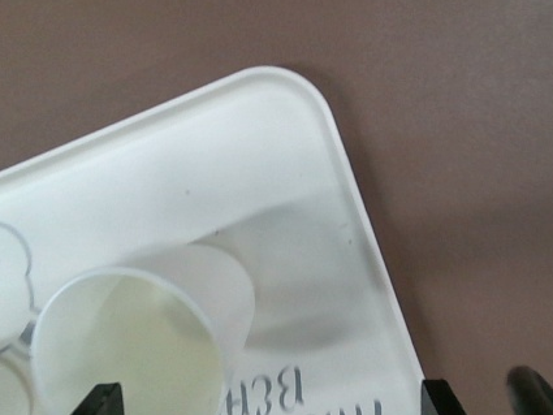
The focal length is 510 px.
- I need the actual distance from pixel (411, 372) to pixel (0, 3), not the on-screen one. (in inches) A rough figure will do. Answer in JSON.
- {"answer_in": 11}
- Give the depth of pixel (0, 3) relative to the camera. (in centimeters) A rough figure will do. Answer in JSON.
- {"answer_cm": 27}
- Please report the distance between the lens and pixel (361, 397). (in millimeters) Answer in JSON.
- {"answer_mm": 258}
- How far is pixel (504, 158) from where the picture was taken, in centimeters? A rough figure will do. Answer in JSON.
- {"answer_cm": 23}
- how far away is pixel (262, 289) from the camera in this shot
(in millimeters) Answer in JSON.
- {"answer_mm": 260}
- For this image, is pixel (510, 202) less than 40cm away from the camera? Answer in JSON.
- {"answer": true}
